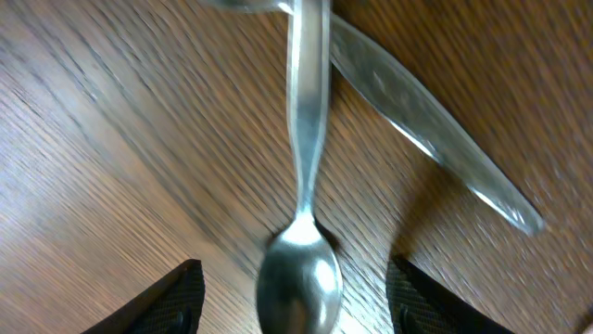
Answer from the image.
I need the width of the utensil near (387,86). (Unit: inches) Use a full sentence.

The utensil near (387,86) has a width of 0.4in.

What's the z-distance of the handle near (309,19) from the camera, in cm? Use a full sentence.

Relative to the camera, the handle near (309,19) sits at a depth of 7.2cm.

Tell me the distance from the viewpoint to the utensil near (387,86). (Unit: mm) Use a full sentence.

The utensil near (387,86) has a depth from the camera of 76mm.

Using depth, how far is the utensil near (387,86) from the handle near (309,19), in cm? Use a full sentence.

The utensil near (387,86) and the handle near (309,19) sit about 2.5cm from each other.

